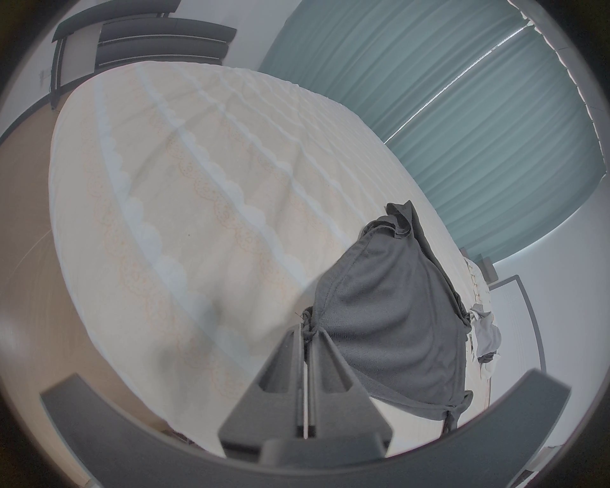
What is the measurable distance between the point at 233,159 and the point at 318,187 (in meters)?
0.110

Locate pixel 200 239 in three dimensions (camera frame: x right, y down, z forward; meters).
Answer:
(-0.072, -0.003, 0.103)

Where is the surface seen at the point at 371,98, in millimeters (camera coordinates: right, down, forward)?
(586, -1258, 1078)

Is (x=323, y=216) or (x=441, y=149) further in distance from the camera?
(x=441, y=149)

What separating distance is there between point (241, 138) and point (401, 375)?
0.331 meters

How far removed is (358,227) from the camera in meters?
0.218

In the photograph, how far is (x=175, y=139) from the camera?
117mm

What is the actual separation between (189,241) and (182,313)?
47mm

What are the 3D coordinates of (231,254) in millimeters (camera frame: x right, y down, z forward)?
(-52, 8, 112)

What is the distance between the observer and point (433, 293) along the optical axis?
0.854 feet

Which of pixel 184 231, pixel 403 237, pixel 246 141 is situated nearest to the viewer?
pixel 184 231

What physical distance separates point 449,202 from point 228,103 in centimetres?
177.3

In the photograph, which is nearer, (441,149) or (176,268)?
(176,268)

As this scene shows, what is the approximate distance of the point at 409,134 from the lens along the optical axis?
109.5 cm

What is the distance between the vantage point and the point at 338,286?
14.4 cm

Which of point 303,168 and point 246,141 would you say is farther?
point 303,168

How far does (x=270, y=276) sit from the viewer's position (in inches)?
4.85

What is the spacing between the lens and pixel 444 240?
684 mm

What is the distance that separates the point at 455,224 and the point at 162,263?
1.952 metres

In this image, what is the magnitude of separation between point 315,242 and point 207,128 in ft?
0.586

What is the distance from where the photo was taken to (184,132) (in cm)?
12.6

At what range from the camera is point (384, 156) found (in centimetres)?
67.0

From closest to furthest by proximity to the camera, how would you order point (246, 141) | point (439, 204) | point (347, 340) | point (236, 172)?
point (347, 340), point (236, 172), point (246, 141), point (439, 204)
